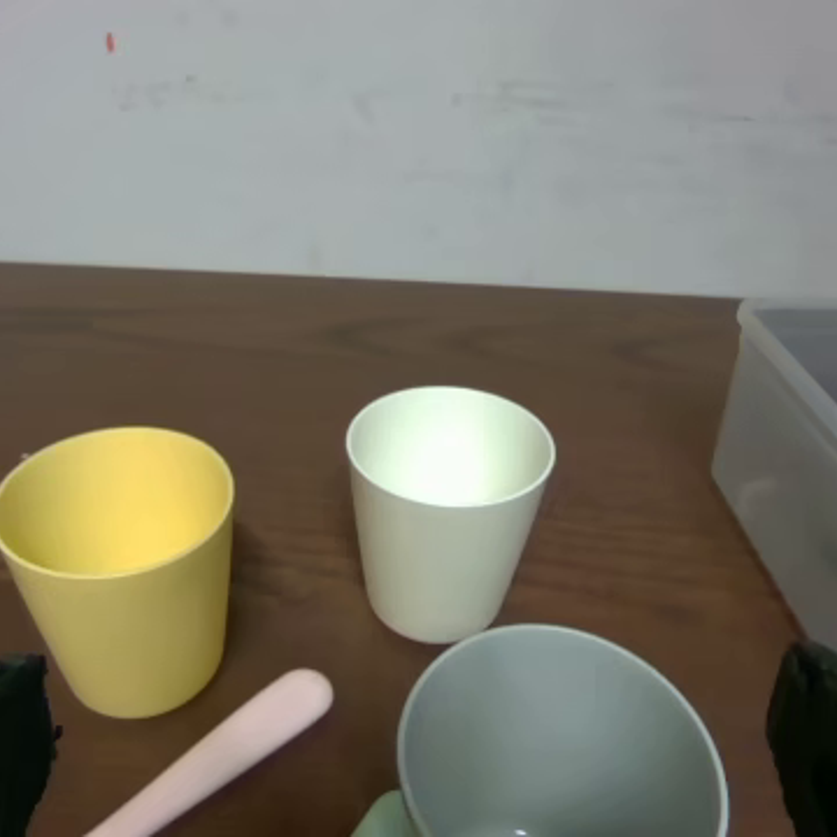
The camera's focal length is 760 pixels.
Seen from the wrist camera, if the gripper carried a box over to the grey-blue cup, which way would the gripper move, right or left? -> right
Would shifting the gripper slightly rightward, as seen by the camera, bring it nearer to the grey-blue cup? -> yes
